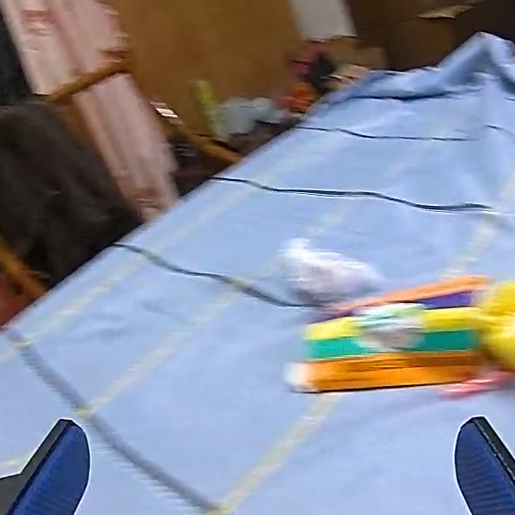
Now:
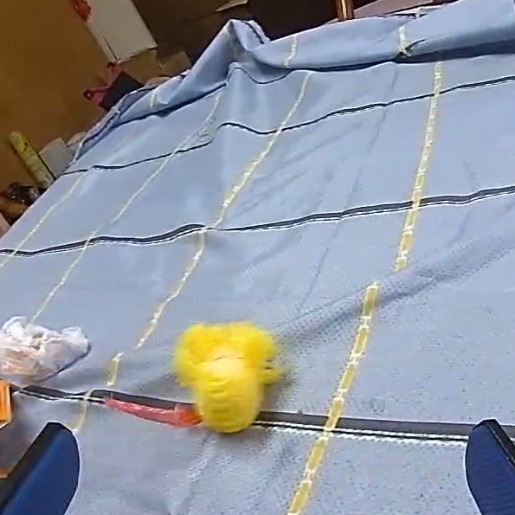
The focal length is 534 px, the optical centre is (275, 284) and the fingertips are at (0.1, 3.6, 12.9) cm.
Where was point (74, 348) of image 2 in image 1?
[367, 280]
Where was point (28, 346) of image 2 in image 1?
[329, 266]
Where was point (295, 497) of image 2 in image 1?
out of view
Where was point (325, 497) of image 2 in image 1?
out of view
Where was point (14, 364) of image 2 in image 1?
[312, 279]
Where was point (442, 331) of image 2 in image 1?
out of view
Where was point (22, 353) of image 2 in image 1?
[326, 270]
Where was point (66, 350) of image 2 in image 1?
[362, 279]
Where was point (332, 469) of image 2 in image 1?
out of view
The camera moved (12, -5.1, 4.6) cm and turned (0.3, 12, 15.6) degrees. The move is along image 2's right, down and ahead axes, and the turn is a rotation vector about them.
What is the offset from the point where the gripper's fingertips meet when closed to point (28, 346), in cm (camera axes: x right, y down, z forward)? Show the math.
Same point in image 1: (329, 266)
Lens distortion: too large to triangulate
Estimated depth: about 32.1 cm
Right of the camera: about -16.1 cm
Down from the camera: about 4.1 cm
Offset = (right, down, depth) - fingertips = (-16.1, 4.1, 32.1) - (0.1, 3.6, 12.9) = (-16.2, 0.5, 19.2) cm
Between the fingers? no
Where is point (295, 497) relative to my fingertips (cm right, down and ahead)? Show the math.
Same point in image 1: out of view, so can't triangulate
Estimated depth: about 20.1 cm
Right of the camera: about 0.8 cm
Down from the camera: about 8.5 cm
Offset = (right, down, depth) - fingertips = (0.8, 8.5, 20.1) - (0.1, 3.6, 12.9) = (0.7, 4.9, 7.2) cm
Between the fingers? no
